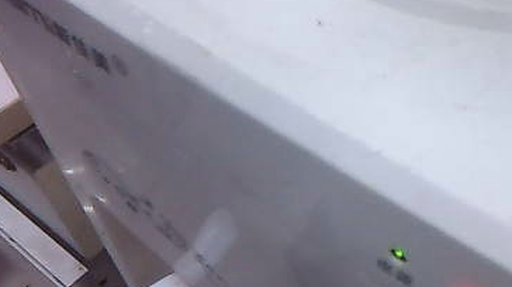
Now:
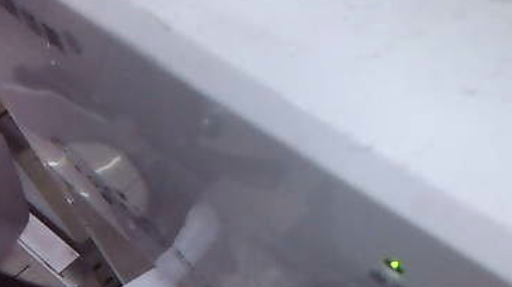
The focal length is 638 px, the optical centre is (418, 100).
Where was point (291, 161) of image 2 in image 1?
[312, 165]
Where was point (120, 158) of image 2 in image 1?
[149, 168]
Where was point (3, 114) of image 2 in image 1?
[26, 130]
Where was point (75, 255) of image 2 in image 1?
[83, 270]
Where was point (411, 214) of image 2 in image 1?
[413, 207]
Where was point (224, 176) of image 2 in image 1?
[250, 181]
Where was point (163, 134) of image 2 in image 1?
[197, 145]
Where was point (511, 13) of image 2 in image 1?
[497, 40]
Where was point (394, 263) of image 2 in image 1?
[399, 252]
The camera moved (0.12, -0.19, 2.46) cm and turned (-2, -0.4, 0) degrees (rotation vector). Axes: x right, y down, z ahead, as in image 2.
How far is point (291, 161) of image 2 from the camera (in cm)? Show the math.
Same point in image 1: (312, 165)
Lens distortion: small
Corrected for the turn = (312, 165) rotated by (2, 0.4, 0) degrees = (317, 143)
Shift in x = 317 − 291 = 26 px
Pixels from centre = 317 − 418 = -101 px
Depth = (focal length × move right − pixels from centre × move ahead) ÷ shift = (638 × 0.12 − (-101) × 2.46) ÷ 26 = (76.56 − (-248.46)) ÷ 26 = 325.02 ÷ 26 = 12.5 cm
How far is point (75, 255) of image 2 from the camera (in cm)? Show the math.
Same point in image 1: (83, 270)
Lens distortion: small
Corrected for the turn = (83, 270) rotated by (2, 0.4, 0) degrees = (92, 246)
Shift in x = 92 − 75 = 17 px
Pixels from centre = 92 − 418 = -326 px
Depth = (focal length × move right − pixels from centre × move ahead) ÷ shift = (638 × 0.12 − (-326) × 2.46) ÷ 17 = (76.56 − (-801.96)) ÷ 17 = 878.52 ÷ 17 = 51.7 cm
